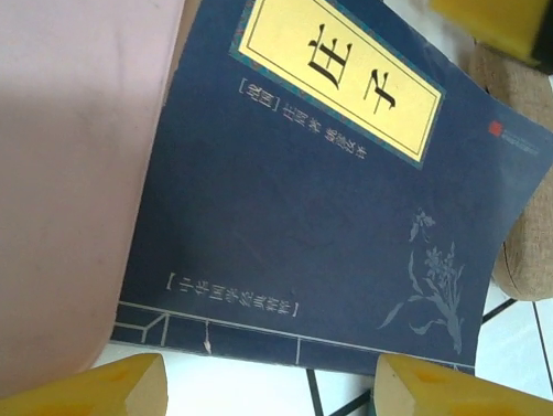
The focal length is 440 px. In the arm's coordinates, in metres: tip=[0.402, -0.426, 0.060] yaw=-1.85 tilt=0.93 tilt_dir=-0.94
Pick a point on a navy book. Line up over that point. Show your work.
Navy book: at (333, 202)
Going straight down, the gripper lands at: (185, 360)
Gap right in the image ≈ 0.050 m
Gap up in the image ≈ 0.052 m
Image right, in the arm's axes = (cos(yaw), sin(yaw)) = (cos(-1.85), sin(-1.85)) = (-0.276, -0.961)
Image up, in the arm's axes = (-sin(yaw), cos(yaw)) = (0.961, -0.276)
Move = gap right × image right + gap up × image up = 0.050 × (-0.276, -0.961) + 0.052 × (0.961, -0.276) = (0.036, -0.062) m
Goal = tip + move = (0.402, -0.426) + (0.036, -0.062) = (0.438, -0.488) m
Length of the move = √(0.036² + (-0.062)²) = 0.072 m
Lined up to begin with (within 0.02 m)? 0.072 ≥ 0.02, so no
